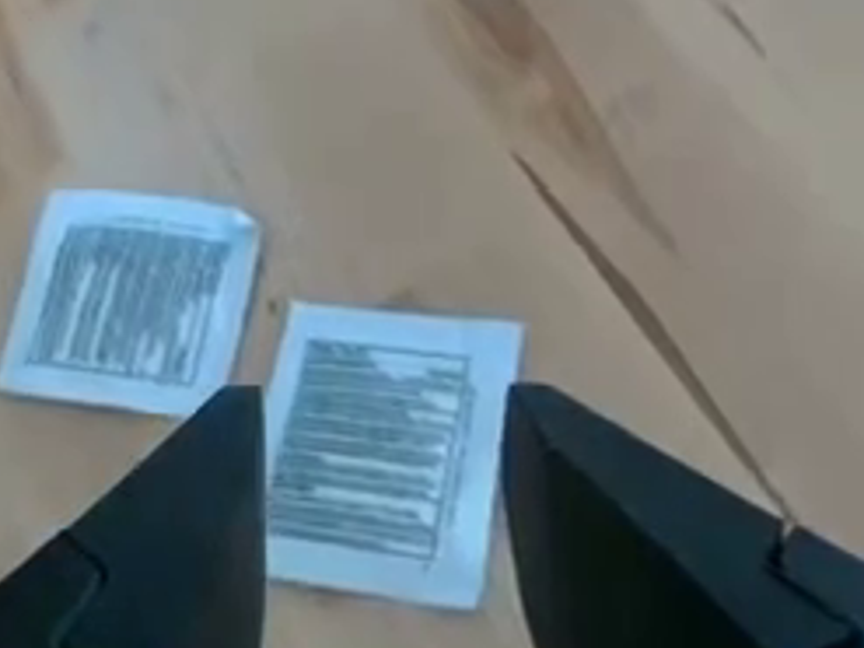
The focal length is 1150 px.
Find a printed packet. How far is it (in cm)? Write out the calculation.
Position in the image: (390, 460)
Endpoints: (359, 593), (403, 312)
Span in pixels = √((403 - 359)² + (593 - 312)²) = 284 px
Actual span ≈ 5.6 cm
Distance = focal length · actual span / span in pixels = 1150 · 5.6 / 284 = 22.7 cm
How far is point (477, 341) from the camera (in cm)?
22.7
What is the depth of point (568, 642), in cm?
9.0
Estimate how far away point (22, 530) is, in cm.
23.8
